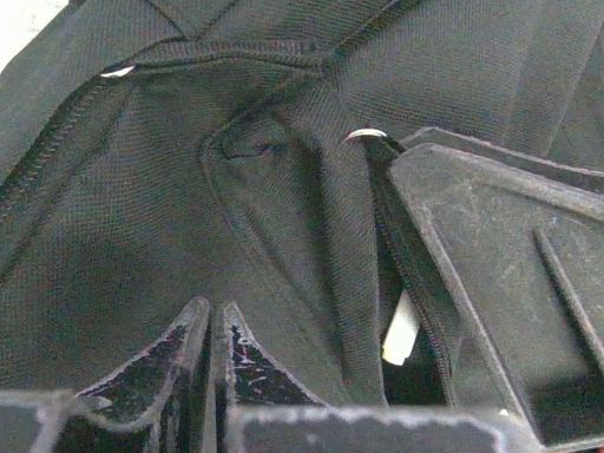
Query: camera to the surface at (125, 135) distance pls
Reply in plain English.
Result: I'd say 11.9cm.
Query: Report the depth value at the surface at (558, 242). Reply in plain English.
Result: 13.0cm from the camera.
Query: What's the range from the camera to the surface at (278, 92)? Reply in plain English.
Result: Looks like 14.5cm.
